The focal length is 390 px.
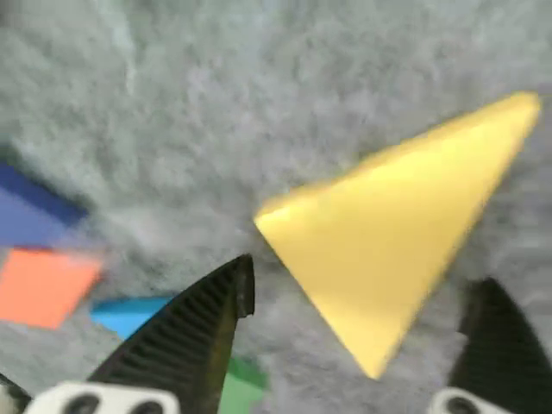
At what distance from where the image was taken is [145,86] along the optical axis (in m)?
0.097

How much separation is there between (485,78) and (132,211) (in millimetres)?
100

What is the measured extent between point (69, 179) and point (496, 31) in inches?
4.54

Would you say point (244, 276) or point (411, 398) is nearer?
point (244, 276)

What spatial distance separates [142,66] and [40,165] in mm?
48

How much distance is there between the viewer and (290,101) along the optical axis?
9.3cm

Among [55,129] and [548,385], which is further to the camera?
[55,129]

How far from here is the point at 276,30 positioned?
85mm

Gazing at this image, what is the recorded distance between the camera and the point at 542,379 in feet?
0.260

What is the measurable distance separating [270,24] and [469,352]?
84mm

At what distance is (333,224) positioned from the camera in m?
0.107

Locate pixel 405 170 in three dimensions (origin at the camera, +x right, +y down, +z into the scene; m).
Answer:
(0.032, -0.008, 0.094)

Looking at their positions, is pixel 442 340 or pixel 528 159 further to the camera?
pixel 442 340

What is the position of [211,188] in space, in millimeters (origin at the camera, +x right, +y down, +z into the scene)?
(-17, -4, 111)

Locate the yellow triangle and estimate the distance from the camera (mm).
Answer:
[387, 224], 104 mm

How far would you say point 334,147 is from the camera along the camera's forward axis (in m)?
0.098

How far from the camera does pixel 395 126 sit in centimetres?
9.2

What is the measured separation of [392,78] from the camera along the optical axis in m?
0.086
